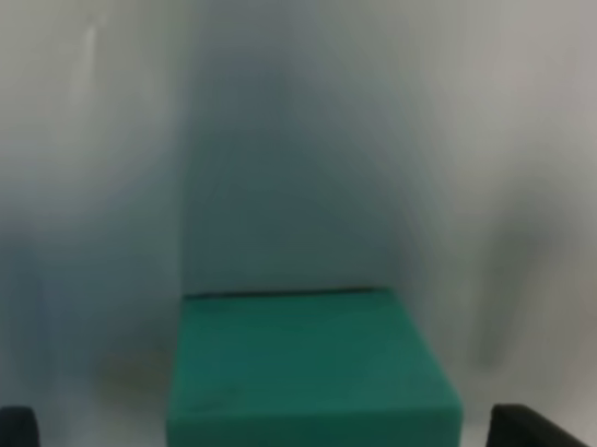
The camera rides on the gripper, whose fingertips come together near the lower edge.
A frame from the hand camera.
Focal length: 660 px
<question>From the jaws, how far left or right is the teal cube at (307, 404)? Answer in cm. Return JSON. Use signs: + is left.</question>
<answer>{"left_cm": -0.4}</answer>
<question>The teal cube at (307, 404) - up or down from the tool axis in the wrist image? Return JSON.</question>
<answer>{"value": "up"}</answer>
